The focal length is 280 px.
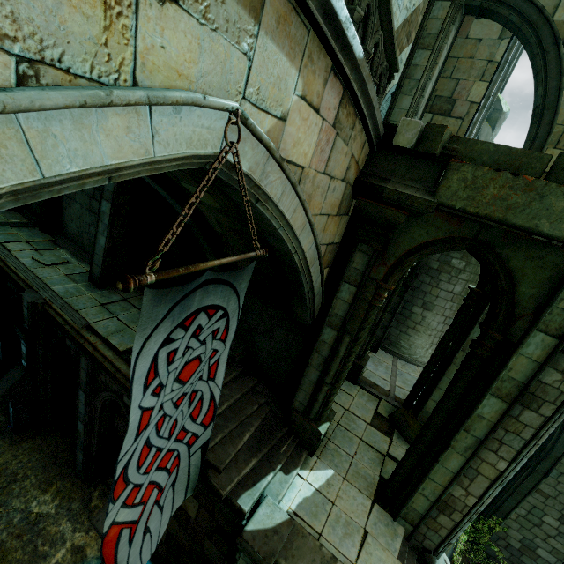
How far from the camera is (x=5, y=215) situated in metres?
13.2

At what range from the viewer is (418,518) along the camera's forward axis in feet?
21.4

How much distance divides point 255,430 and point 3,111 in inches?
304

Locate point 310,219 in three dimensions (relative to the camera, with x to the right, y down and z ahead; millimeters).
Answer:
(447, -969, 4398)

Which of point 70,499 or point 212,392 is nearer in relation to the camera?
point 212,392

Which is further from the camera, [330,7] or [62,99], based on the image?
[330,7]

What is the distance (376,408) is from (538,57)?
36.7ft

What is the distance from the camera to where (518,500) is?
355 inches

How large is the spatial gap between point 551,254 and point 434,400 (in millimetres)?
6824

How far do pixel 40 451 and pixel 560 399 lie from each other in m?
14.6

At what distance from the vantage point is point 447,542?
6316 mm

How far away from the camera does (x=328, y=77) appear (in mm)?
3459

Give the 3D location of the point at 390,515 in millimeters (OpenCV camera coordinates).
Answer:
(2677, 5734, 6938)

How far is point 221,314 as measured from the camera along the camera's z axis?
3318 millimetres

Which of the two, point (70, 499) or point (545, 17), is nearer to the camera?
point (545, 17)

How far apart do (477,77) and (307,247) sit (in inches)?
464

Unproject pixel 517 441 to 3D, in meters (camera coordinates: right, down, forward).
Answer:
(4.44, 3.01, 5.31)

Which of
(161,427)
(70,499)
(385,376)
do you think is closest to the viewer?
(161,427)

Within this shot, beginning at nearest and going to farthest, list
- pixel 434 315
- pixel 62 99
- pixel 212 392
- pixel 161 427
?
pixel 62 99, pixel 161 427, pixel 212 392, pixel 434 315

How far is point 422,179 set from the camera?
5.35 m

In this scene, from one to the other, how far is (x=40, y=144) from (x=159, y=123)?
0.70m

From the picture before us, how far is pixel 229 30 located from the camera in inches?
84.2

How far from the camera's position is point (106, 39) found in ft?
5.13
